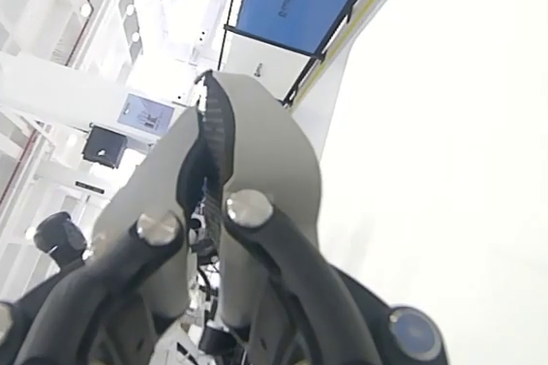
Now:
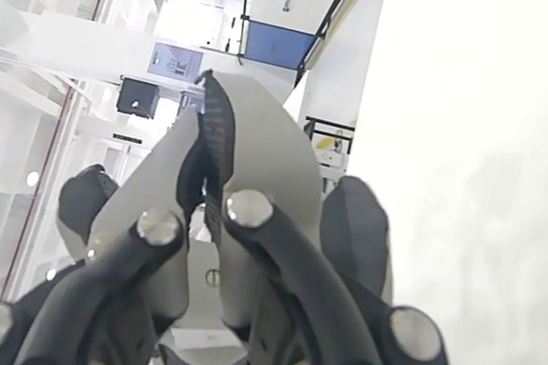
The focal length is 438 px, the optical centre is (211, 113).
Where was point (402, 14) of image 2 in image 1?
[357, 107]
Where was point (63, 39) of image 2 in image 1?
[34, 82]
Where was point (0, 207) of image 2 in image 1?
out of view
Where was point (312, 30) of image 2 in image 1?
[278, 97]
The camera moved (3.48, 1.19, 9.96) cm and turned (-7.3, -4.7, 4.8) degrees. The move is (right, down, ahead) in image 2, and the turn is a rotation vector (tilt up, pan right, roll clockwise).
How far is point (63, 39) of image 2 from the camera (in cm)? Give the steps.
Match in image 1: (34, 82)
Lens distortion: small
Corrected for the turn = (34, 82) rotated by (7.3, 4.7, -4.8) degrees = (68, 40)
Parallax in x = 68 − 63 = 5 px, too small to triangulate
Depth ≈ 609.0 cm
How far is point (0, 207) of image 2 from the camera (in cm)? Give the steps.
Match in image 1: out of view, so can't triangulate
Depth ≈ 724.2 cm
